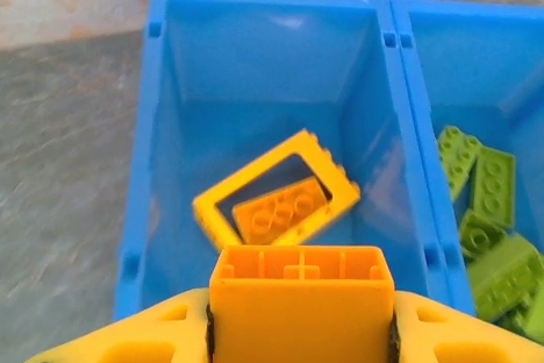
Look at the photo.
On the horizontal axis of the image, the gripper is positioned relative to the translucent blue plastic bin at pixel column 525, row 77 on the left.
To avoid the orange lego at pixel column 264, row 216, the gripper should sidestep right.
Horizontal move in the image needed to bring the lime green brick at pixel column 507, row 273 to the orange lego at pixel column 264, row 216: left.
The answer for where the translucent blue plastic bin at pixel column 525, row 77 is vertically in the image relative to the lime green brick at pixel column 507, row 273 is up.
